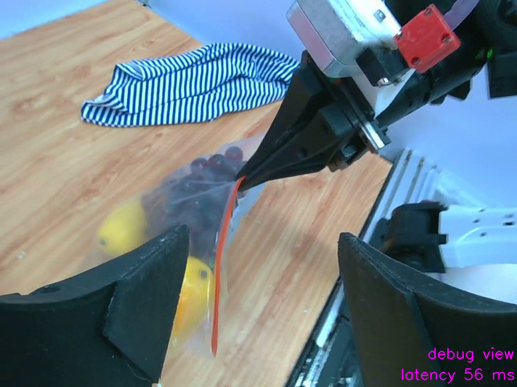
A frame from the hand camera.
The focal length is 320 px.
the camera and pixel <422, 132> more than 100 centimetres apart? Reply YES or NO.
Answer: NO
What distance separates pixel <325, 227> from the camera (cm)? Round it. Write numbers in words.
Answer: fifty-two centimetres
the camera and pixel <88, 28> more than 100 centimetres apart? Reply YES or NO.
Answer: NO
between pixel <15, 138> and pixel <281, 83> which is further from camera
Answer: pixel <281, 83>
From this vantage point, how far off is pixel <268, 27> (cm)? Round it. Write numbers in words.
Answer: sixty-six centimetres
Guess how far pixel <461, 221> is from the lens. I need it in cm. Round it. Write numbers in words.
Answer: thirty-six centimetres
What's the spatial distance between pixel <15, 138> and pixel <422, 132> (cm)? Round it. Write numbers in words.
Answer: seventy-two centimetres
